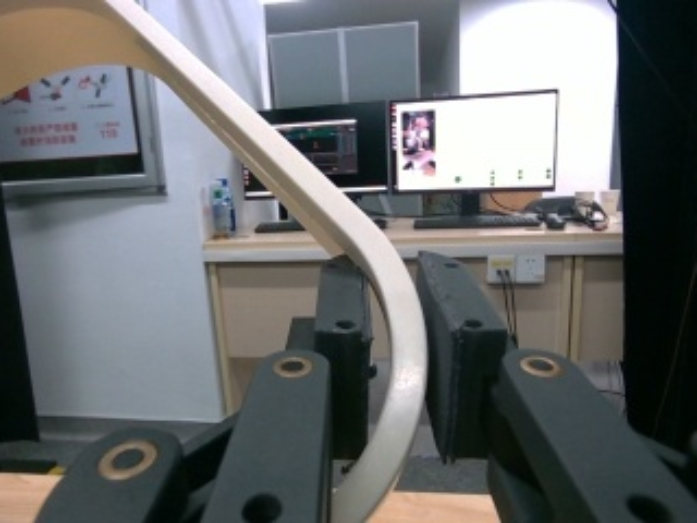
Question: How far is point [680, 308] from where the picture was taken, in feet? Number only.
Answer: 3.6

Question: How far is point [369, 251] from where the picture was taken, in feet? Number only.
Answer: 0.3

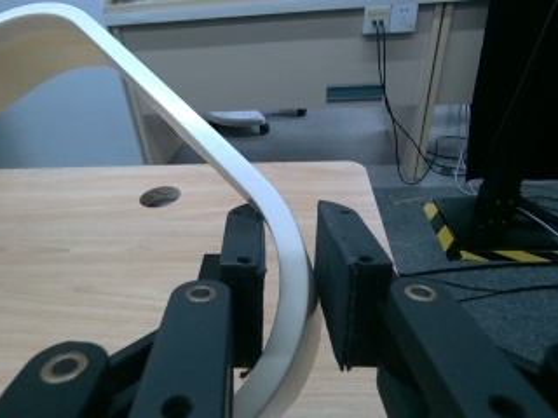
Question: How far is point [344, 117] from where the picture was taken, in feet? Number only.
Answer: 7.3

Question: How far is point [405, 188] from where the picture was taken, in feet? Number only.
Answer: 5.3

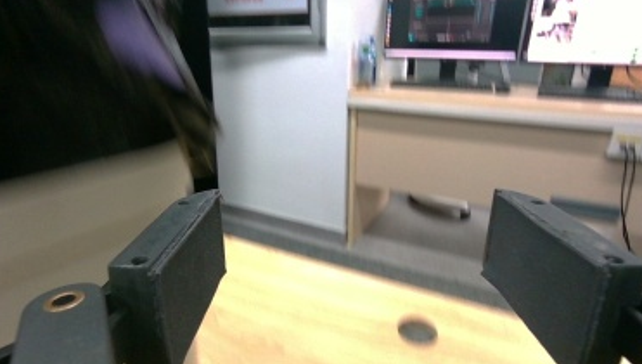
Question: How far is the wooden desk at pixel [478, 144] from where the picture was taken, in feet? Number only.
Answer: 4.6

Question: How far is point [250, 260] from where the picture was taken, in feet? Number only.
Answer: 2.0

